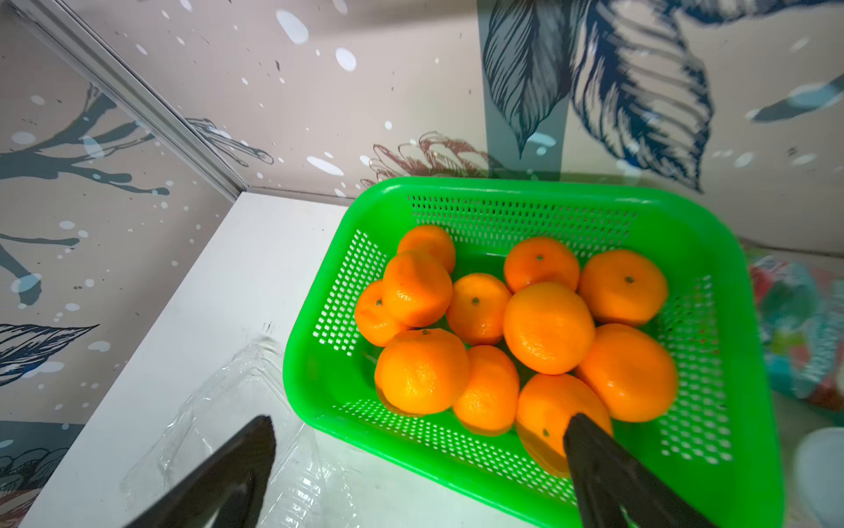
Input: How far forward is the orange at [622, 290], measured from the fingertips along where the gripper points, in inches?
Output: 6.9 inches
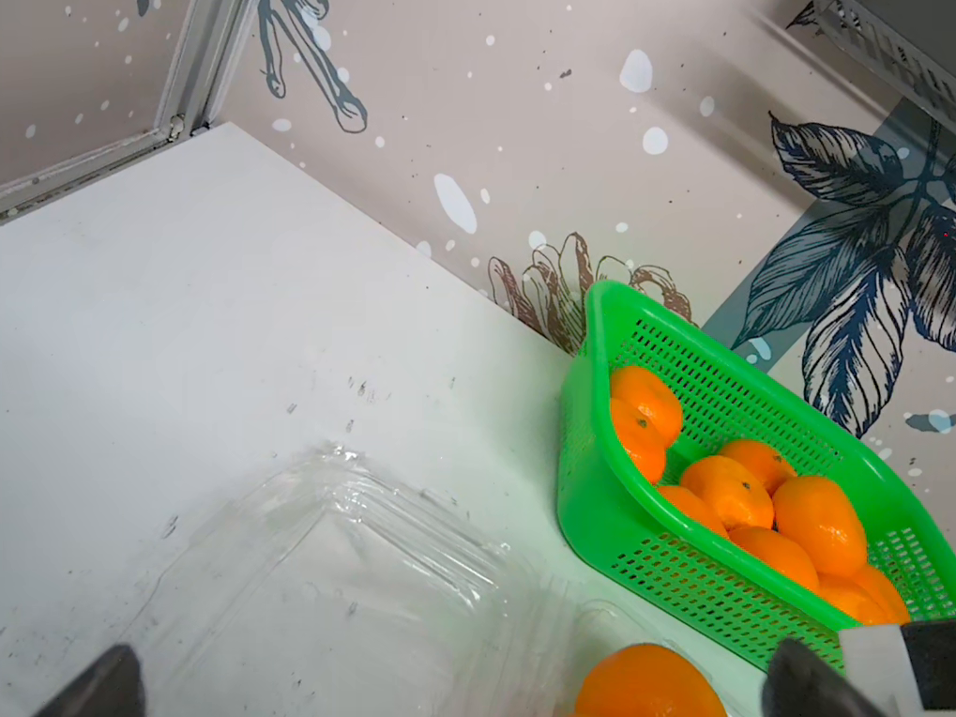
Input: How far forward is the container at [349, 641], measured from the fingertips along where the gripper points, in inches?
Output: 5.8 inches
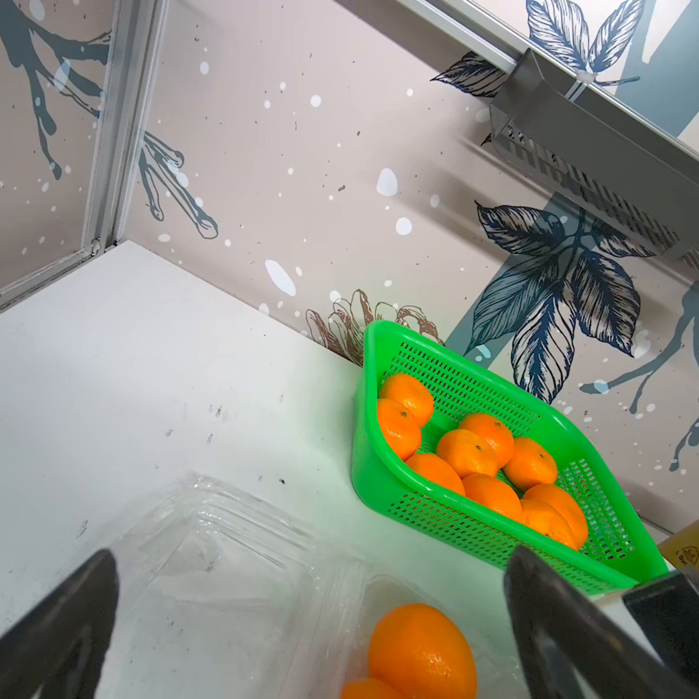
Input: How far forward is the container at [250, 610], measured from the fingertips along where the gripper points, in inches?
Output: 4.7 inches
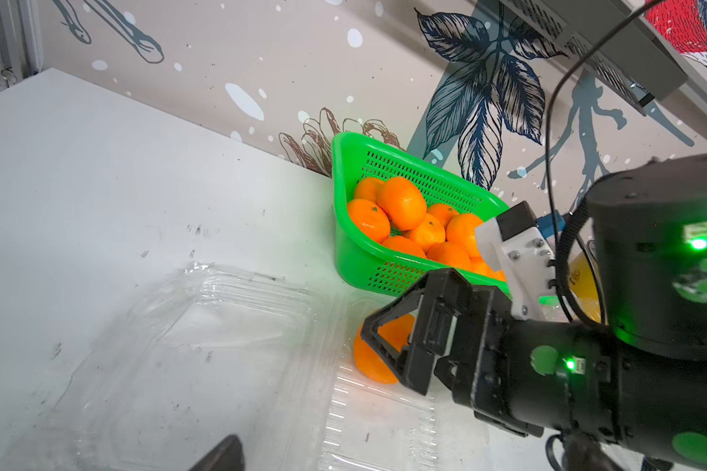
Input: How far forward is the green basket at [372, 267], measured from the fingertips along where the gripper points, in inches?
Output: 11.2 inches
